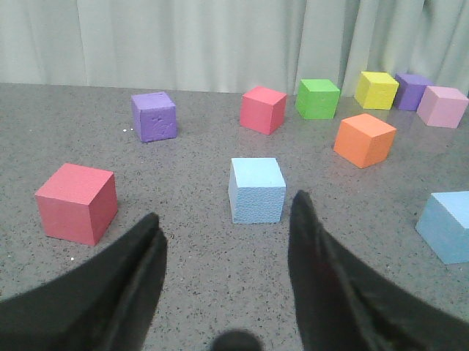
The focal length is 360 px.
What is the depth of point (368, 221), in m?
0.465
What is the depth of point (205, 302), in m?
0.351
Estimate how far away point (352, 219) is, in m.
0.468
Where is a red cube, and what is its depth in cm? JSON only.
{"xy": [77, 200], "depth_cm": 37.0}
